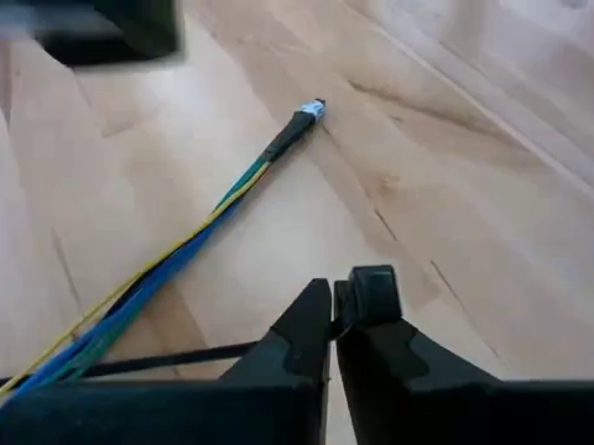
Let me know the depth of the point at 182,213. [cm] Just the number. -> 19.9
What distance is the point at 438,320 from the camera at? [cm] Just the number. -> 16.5
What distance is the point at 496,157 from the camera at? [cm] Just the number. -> 21.0
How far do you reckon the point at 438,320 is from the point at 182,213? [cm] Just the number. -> 12.9
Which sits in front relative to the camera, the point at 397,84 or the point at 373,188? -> point at 373,188
